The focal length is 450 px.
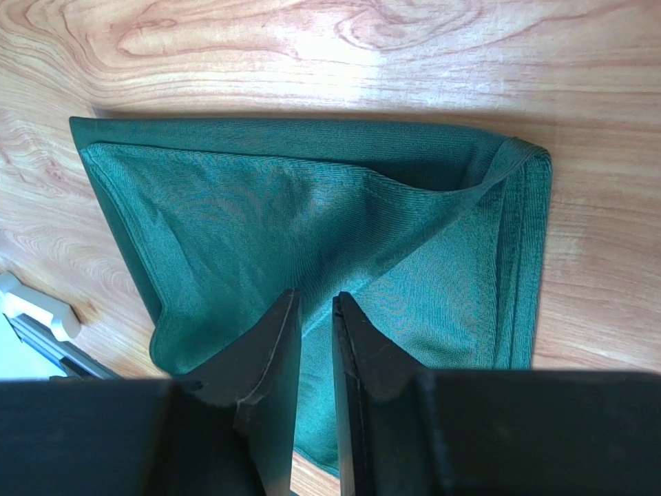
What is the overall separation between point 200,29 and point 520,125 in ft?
0.419

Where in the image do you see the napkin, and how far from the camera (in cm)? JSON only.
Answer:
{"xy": [295, 217], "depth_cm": 19.3}

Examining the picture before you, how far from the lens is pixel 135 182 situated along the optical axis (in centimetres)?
24.8

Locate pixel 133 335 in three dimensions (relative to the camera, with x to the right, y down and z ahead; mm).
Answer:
(-188, 83, 415)

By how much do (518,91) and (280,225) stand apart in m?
0.114

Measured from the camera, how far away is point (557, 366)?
16.2 centimetres

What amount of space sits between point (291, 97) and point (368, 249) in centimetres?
6.5

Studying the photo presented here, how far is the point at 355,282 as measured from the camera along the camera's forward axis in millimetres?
185

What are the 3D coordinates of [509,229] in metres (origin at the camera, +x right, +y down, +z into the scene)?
(0.057, -0.006, 0.142)

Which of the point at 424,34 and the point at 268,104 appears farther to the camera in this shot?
the point at 268,104

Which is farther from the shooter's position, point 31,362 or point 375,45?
point 31,362

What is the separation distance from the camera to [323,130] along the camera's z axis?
6.39 inches

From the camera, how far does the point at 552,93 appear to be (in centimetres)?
11.8

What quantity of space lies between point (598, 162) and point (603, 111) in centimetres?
1.4

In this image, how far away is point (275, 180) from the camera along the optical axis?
18.7cm

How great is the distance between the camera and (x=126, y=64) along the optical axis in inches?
8.38

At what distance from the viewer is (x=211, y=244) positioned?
0.797 feet

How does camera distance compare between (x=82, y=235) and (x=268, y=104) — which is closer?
(x=268, y=104)
